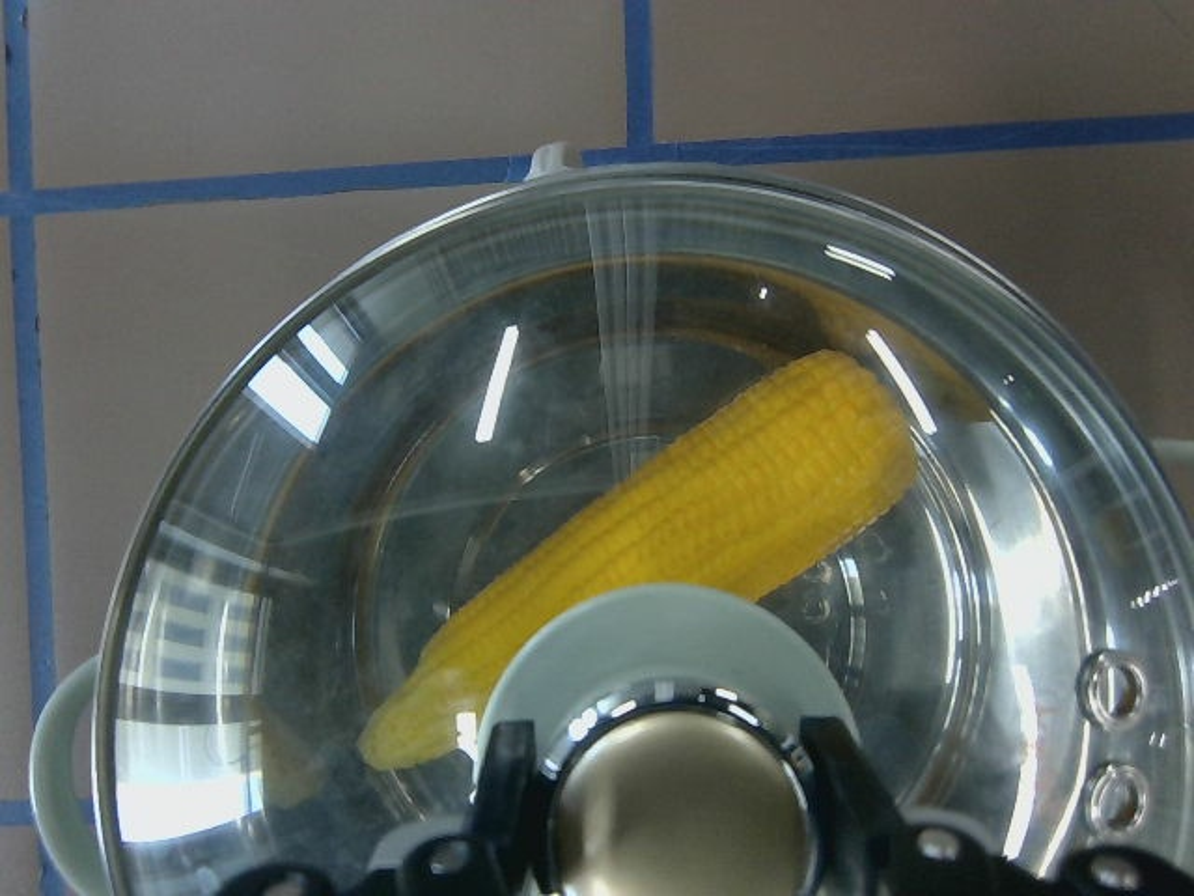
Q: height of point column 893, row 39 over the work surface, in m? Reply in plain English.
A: It's 0.000 m up.
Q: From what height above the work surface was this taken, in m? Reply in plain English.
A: It's 0.321 m up.
